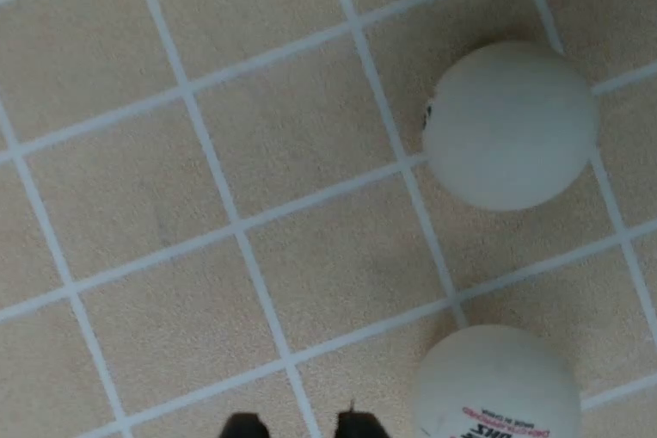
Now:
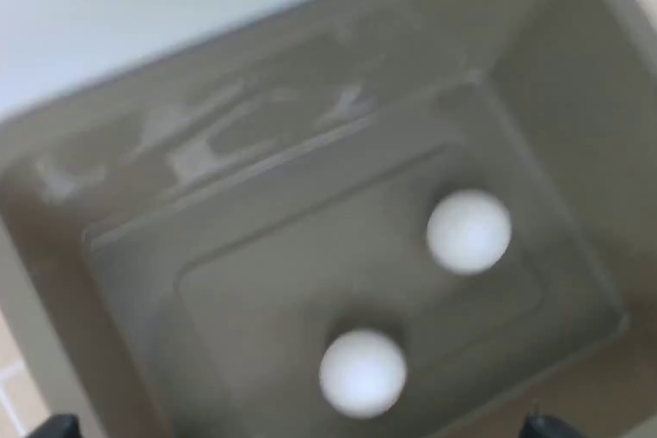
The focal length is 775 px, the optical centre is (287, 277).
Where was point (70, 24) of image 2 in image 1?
out of view
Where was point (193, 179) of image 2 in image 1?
out of view
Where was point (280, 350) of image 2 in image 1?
out of view
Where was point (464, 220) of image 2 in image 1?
out of view
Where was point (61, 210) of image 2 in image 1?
out of view
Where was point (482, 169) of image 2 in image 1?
out of view
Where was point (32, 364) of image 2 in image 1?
out of view
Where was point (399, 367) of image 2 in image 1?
out of view
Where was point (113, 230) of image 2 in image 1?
out of view
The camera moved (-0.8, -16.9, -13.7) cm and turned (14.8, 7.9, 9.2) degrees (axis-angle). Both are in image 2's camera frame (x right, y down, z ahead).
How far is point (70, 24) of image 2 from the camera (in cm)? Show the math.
Match in image 1: out of view, so can't triangulate
Depth by eye ≈ 26.7 cm
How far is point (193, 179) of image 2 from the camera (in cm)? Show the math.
Match in image 1: out of view, so can't triangulate
Depth by eye ≈ 38.4 cm
